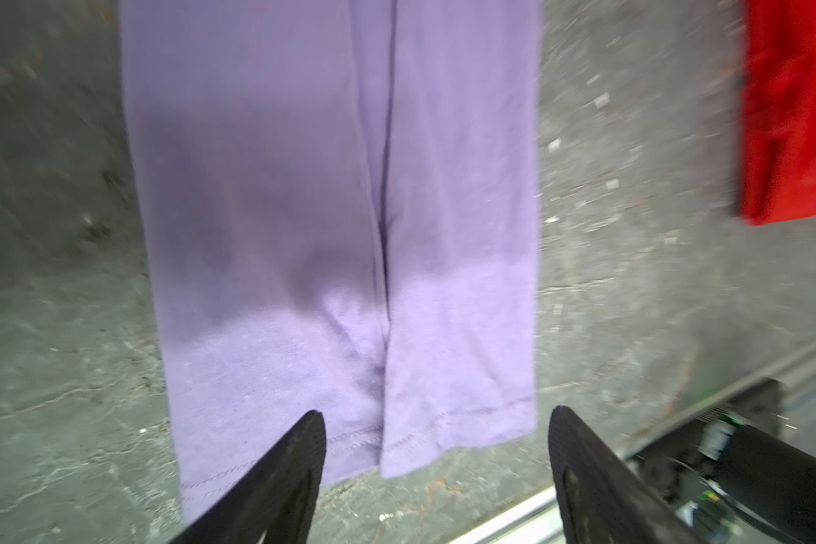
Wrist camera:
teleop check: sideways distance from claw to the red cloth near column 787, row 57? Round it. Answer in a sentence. The lateral offset of the red cloth near column 787, row 57 from the gripper fingertips is 11 in to the right.
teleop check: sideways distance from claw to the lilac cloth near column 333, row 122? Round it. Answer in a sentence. The lateral offset of the lilac cloth near column 333, row 122 from the gripper fingertips is 2 in to the left.
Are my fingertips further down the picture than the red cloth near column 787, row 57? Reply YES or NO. YES.
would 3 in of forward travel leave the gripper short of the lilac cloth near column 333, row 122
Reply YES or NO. YES.
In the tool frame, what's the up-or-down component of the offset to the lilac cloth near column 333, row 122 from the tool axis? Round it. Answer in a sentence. Seen from the wrist camera, the lilac cloth near column 333, row 122 sits off the gripper axis vertically, at 3 in up.
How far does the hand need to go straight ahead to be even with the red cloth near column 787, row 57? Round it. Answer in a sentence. The remaining forward travel before the fingers are even with the red cloth near column 787, row 57 is 9 in.
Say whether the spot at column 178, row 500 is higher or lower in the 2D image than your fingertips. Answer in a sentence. In the 2D image, the spot at column 178, row 500 appears lower than the fingertips.
